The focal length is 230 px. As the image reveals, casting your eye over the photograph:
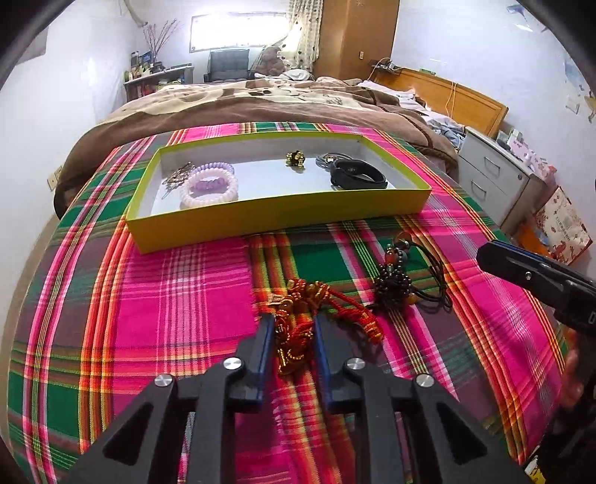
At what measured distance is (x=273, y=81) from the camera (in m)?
1.13

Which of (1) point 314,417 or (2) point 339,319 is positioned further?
(2) point 339,319

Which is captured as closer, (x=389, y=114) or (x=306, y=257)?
(x=306, y=257)

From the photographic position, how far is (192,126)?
1.881ft

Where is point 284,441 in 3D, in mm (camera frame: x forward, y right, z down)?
(86, -5, 89)

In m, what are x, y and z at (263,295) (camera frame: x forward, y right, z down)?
(0.142, -0.020, 0.022)

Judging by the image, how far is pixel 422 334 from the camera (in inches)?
5.19

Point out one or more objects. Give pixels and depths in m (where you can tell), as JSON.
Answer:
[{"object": "black wristband", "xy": [357, 174]}, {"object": "brown blanket", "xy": [260, 104], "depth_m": 0.717}, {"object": "small gold ornament", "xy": [295, 158], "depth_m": 0.244}, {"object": "plaid cloth", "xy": [167, 298], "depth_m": 0.132}, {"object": "yellow tray", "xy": [260, 218], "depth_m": 0.164}]

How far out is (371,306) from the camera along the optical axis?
0.456 ft

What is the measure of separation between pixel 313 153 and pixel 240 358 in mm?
278

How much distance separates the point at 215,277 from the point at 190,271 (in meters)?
0.02

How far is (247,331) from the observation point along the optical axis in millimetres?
125

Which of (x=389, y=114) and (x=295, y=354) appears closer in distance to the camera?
(x=295, y=354)

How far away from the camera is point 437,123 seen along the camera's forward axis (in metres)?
0.96

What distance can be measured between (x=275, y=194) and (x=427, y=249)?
0.506 feet

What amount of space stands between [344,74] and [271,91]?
1.38 metres

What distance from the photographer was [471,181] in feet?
2.60

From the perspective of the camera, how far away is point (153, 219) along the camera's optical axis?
0.13 meters
